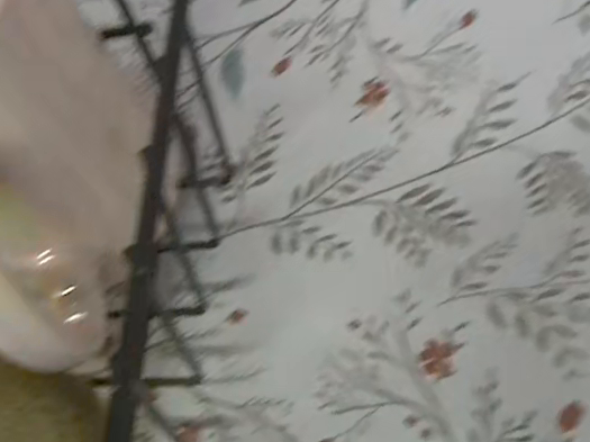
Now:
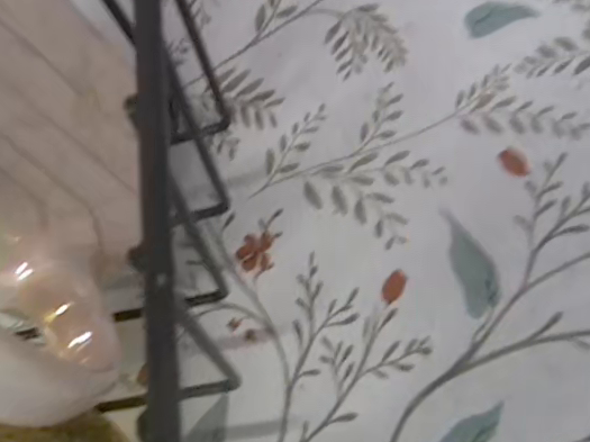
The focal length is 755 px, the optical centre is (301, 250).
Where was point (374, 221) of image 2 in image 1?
[555, 351]
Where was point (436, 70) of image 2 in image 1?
out of view
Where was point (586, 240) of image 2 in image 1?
out of view
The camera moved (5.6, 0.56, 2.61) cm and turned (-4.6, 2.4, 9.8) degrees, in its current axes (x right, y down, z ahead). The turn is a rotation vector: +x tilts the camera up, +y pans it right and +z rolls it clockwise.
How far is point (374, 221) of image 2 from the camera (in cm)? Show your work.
Same point in image 1: (555, 351)
Lens distortion: small, but non-square pixels can throw off triangulation
Depth: about 23.8 cm
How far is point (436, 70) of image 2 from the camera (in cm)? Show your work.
Same point in image 1: out of view, so can't triangulate
Depth: about 24.7 cm
